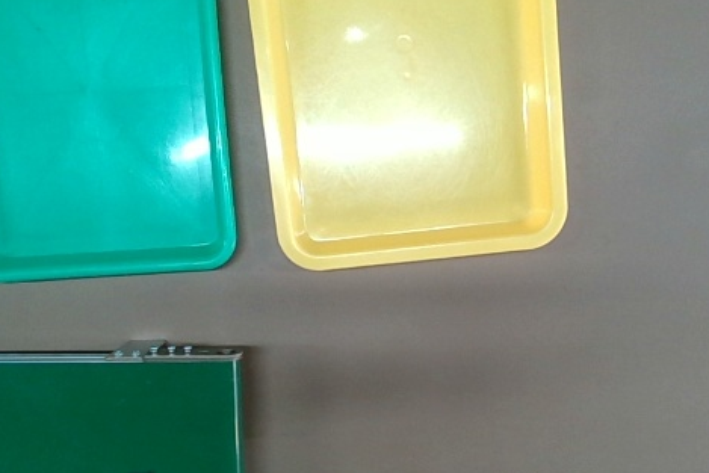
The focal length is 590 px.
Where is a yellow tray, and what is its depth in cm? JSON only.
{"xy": [407, 61], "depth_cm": 53.5}
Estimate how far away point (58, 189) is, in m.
0.545
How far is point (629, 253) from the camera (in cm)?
56.4
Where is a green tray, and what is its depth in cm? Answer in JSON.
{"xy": [71, 23], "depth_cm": 52.5}
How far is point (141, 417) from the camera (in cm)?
50.5
